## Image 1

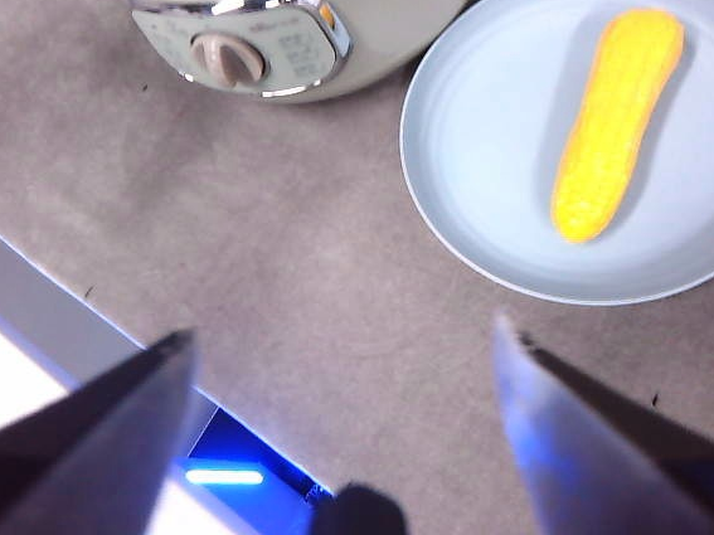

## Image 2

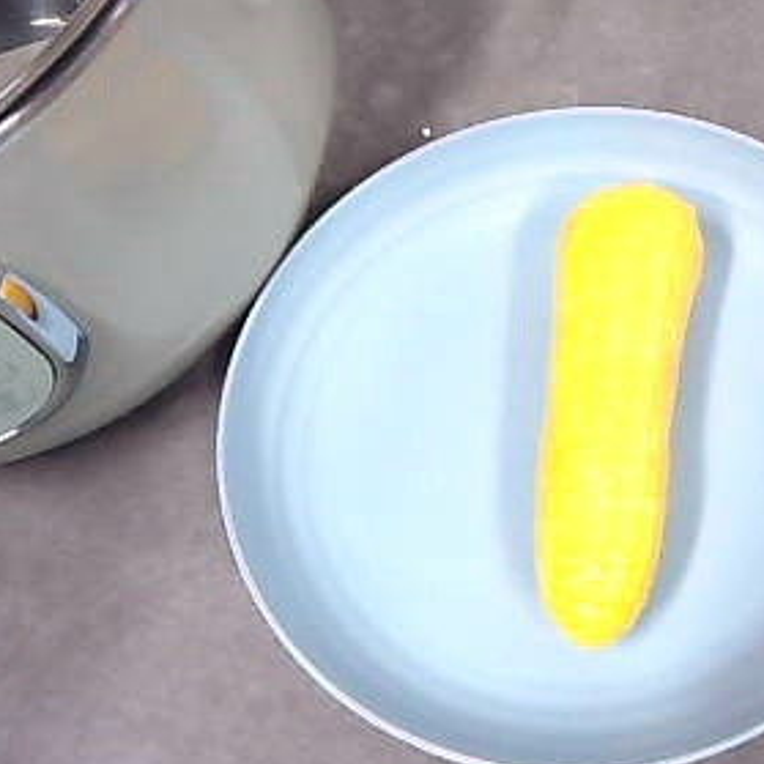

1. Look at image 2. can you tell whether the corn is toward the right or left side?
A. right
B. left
A
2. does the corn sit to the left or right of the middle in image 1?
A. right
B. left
A
